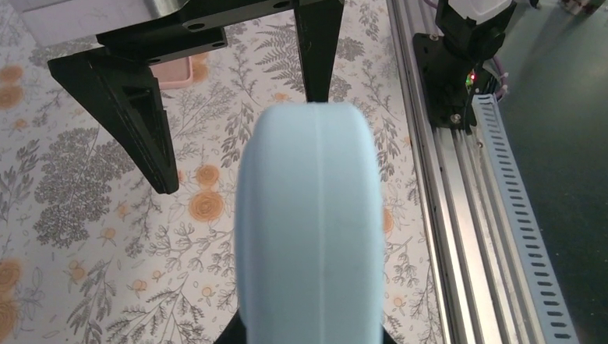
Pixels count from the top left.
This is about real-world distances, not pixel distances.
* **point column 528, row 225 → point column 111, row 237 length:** 499 mm.
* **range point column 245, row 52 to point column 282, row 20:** 104 mm.
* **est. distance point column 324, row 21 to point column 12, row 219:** 397 mm.
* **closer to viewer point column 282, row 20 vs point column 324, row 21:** Point column 324, row 21.
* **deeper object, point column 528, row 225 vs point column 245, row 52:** Point column 245, row 52.
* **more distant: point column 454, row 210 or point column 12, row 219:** Point column 454, row 210.
